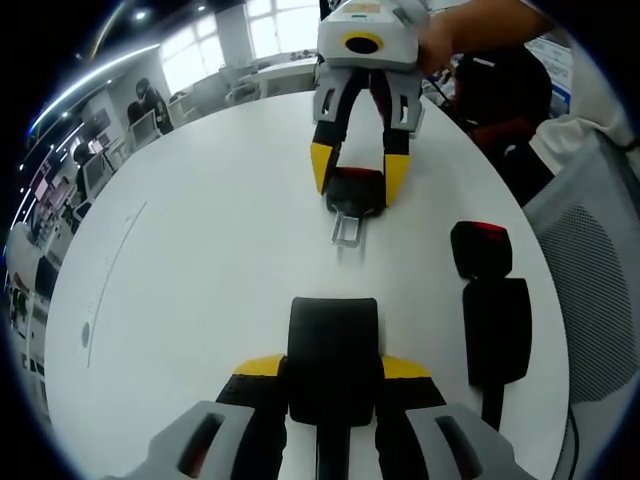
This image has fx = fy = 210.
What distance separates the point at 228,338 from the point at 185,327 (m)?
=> 0.046 meters
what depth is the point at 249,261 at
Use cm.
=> 17.0 centimeters
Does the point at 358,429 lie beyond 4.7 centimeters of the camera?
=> yes
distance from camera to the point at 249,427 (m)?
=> 0.046 meters
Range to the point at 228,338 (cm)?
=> 13.6 centimeters
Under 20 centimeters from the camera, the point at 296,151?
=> no
